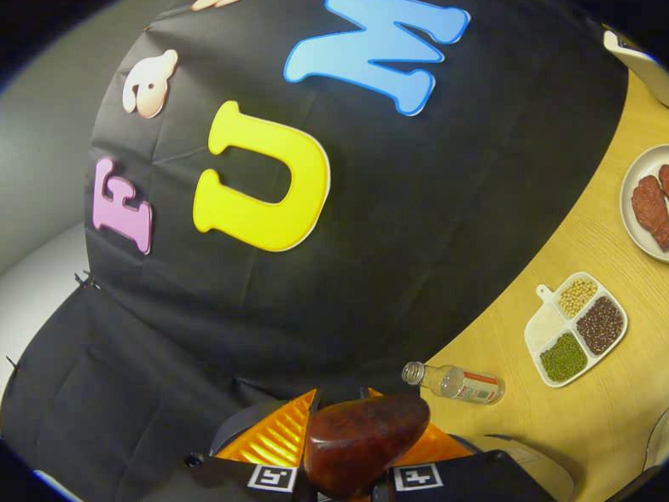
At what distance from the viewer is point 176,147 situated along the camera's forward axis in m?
0.524

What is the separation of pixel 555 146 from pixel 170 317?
1115 mm

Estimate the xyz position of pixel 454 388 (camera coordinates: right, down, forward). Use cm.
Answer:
(19.4, 24.7, 36.0)

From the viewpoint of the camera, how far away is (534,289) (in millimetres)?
429

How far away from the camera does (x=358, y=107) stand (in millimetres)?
437

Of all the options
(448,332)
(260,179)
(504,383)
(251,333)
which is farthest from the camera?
(251,333)

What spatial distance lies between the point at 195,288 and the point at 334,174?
0.506m

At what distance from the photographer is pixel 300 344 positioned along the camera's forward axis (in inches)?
26.74

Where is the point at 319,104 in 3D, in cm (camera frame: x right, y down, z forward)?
(-3.0, -31.3, 44.7)

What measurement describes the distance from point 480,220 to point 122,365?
1207 mm

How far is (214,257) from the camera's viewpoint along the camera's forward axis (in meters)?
0.626

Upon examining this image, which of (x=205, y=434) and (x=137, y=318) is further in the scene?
(x=137, y=318)

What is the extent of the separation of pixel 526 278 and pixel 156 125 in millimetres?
943

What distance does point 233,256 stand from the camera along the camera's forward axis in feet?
2.014

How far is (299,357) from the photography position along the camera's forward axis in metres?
0.688

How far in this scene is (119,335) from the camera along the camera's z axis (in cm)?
74.3

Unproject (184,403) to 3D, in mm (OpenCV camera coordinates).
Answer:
(-518, 566, 688)

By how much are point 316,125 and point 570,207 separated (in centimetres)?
55.5

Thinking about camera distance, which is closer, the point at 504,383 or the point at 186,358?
the point at 504,383

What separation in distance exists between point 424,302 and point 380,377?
280 millimetres

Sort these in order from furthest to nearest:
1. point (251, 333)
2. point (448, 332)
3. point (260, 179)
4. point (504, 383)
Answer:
point (251, 333) → point (448, 332) → point (260, 179) → point (504, 383)

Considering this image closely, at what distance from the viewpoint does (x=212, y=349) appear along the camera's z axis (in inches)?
28.54

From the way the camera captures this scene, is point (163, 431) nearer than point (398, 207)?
No
